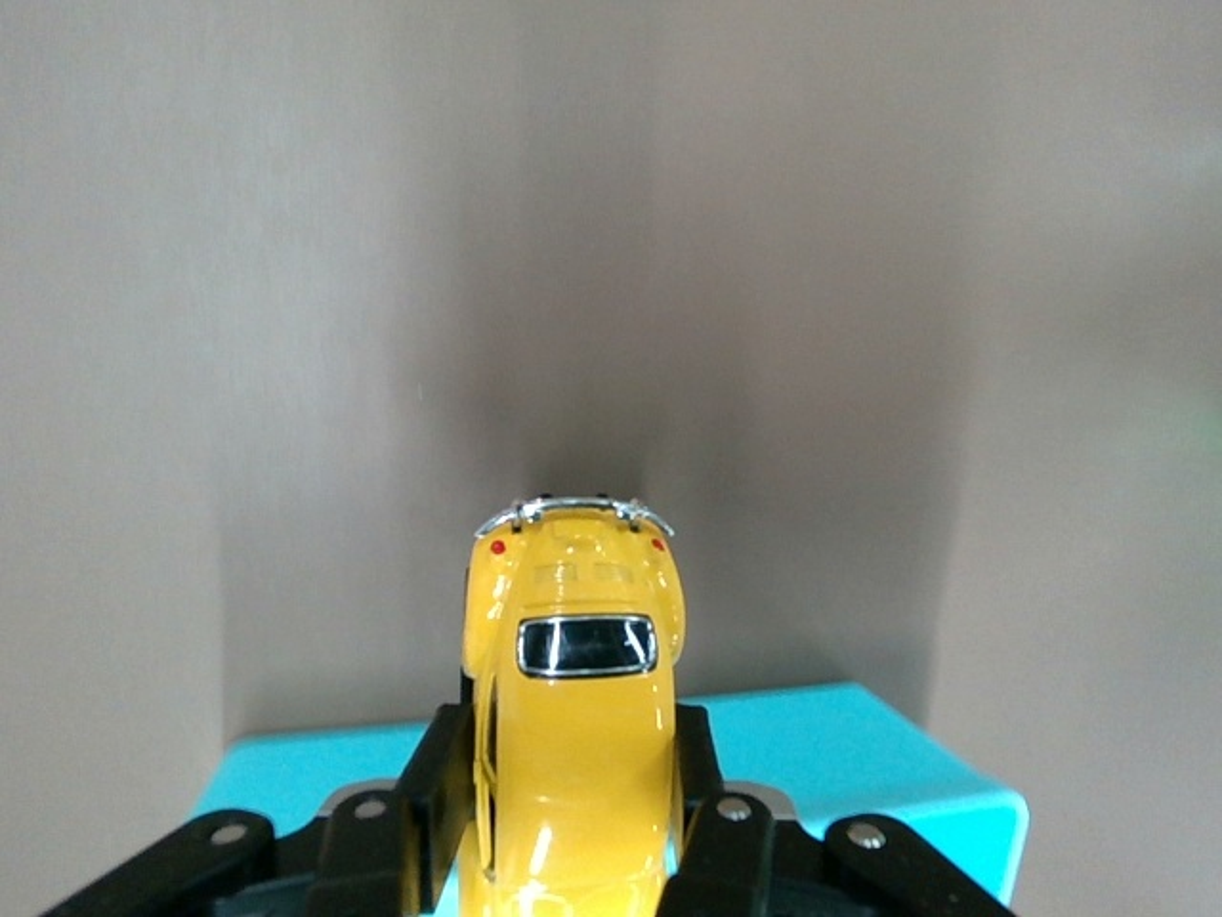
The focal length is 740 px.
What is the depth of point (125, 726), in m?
0.29
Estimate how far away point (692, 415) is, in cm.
31.7
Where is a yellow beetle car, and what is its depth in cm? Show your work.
Location: (575, 593)
Edges: (473, 706), (672, 708)
Size in pixels = sqrt((672 - 473)^2 + (708 - 706)^2) = 199 px
Physical size: about 3.9 cm
Distance from the camera = focal length * physical size / size in pixels = 740 * 3.9 / 199 = 14.5 cm
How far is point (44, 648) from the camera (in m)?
0.27
